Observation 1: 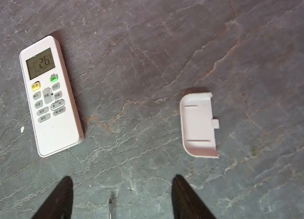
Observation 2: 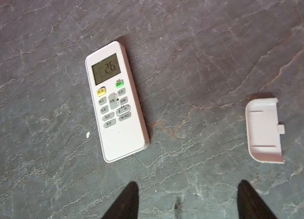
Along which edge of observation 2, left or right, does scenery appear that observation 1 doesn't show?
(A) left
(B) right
A
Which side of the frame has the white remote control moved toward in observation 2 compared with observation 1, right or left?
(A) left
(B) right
B
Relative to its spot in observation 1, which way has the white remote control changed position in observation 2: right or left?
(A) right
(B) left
A
